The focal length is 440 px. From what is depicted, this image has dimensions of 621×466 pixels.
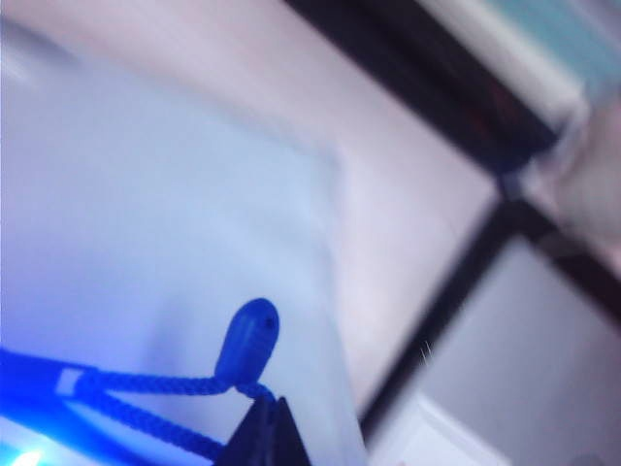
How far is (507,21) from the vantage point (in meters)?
0.269

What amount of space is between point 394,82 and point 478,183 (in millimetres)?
102

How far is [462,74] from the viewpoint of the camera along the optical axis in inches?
11.50

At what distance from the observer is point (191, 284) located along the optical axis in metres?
0.277

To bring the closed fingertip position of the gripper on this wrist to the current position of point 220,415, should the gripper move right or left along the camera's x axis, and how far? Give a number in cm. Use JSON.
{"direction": "left", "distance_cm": 5.1}

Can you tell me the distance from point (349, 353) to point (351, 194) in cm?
11.1

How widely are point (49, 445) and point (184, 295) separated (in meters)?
0.109

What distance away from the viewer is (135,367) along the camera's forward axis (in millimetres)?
265

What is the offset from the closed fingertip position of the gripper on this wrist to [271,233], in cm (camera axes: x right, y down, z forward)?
(-2.1, -3.6, 19.9)

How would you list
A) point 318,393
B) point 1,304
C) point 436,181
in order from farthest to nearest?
point 436,181
point 318,393
point 1,304

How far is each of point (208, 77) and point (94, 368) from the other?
192 mm

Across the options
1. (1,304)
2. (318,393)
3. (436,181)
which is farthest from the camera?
(436,181)

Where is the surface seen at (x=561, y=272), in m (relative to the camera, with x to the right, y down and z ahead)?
(0.187, 0.031, 0.338)

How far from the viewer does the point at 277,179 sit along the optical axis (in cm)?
29.9

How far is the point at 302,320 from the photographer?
29.6 centimetres

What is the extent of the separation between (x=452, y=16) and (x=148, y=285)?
253 mm

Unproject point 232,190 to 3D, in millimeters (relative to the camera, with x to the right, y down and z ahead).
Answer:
(-55, -27, 289)

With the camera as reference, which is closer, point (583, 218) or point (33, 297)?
point (33, 297)

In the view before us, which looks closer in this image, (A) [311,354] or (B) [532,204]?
(A) [311,354]

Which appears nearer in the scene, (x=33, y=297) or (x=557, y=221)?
(x=33, y=297)

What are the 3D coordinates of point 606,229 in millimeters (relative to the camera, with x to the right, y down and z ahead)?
(206, -1, 314)

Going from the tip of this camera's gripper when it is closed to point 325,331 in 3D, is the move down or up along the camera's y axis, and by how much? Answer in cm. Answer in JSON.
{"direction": "down", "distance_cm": 3.1}

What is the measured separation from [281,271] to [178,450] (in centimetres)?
12.4

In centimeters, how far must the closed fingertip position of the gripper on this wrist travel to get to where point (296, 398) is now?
20.9

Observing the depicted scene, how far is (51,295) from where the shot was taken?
10.05 inches

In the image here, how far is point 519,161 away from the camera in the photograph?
31.6cm

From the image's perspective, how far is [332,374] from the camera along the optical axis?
11.79 inches
